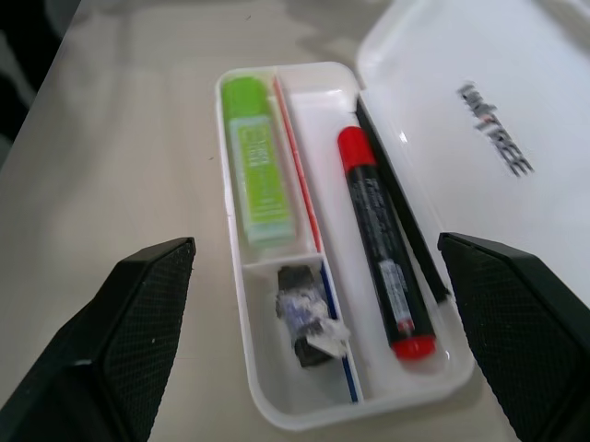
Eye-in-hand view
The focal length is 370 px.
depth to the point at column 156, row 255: 8 centimeters.
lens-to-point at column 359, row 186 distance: 19 centimeters.
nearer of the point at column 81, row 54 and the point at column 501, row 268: The point at column 501, row 268.
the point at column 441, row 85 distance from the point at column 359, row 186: 7 centimeters.
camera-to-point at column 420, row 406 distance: 15 centimeters.
